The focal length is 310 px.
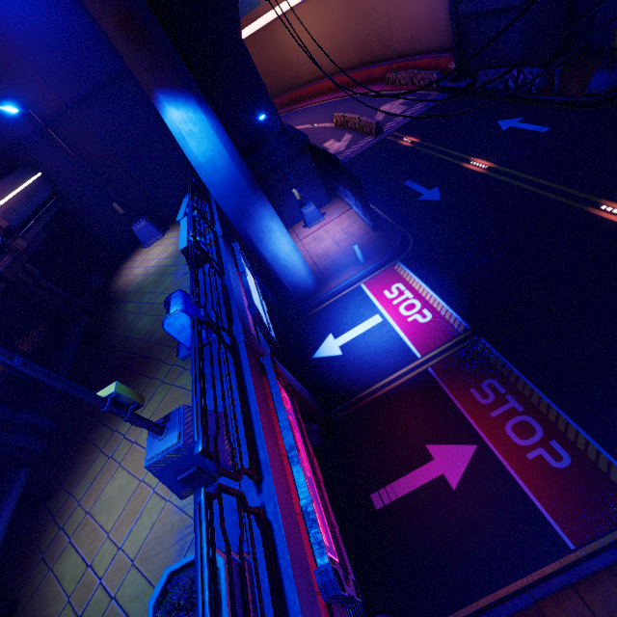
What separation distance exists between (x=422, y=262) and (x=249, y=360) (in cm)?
882

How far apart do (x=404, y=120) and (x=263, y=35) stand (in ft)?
79.6

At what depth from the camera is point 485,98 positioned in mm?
18078

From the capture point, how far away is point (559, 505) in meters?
6.31

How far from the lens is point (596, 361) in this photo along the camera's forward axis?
759 cm

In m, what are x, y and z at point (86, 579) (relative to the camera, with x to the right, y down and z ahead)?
(-3.55, 4.34, 4.93)

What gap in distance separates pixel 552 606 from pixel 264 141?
18290mm

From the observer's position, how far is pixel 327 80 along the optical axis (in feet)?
108

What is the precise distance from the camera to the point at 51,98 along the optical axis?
1123 cm

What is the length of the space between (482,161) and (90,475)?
60.1ft

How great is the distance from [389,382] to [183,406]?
656cm

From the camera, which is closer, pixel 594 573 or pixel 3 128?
pixel 594 573

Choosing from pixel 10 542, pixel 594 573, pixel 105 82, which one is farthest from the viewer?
pixel 105 82

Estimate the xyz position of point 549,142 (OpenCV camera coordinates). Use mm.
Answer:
(10373, -7172, 13305)

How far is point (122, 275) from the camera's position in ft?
43.3

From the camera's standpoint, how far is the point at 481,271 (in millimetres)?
10703

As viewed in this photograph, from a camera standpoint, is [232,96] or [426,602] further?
[232,96]

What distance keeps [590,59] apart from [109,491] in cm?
2590

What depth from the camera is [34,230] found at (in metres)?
10.7

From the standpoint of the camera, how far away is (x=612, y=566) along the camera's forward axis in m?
5.42

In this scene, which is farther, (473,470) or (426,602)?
(473,470)

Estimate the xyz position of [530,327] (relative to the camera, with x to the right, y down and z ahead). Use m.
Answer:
(6.33, 0.54, 8.79)

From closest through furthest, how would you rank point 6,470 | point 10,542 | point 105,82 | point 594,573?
point 594,573 < point 10,542 < point 6,470 < point 105,82
